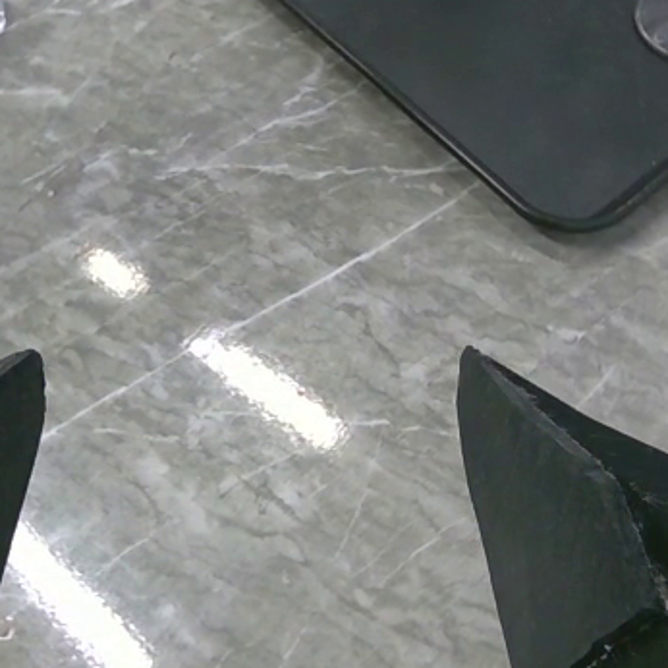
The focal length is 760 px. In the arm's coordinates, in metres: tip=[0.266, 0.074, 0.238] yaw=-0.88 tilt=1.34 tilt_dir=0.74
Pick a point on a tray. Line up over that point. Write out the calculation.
Tray: pixel (514, 53)
Going straight down, the gripper lands at: (351, 534)
Gap right in the image ≈ 0.108 m
Gap up in the image ≈ 0.272 m
Image right, in the arm's axes = (cos(yaw), sin(yaw)) = (cos(-0.88), sin(-0.88)) = (0.637, -0.771)
Image up, in the arm's axes = (-sin(yaw), cos(yaw)) = (0.771, 0.637)
Move = gap right × image right + gap up × image up = 0.108 × (0.637, -0.771) + 0.272 × (0.771, 0.637) = (0.279, 0.090) m
Goal = tip + move = (0.266, 0.074) + (0.279, 0.090) = (0.545, 0.164) m
Distance to move = √(0.279² + 0.090²) = 0.293 m
Lined up before the move (within 0.02 m)? 0.293 ≥ 0.02, so no
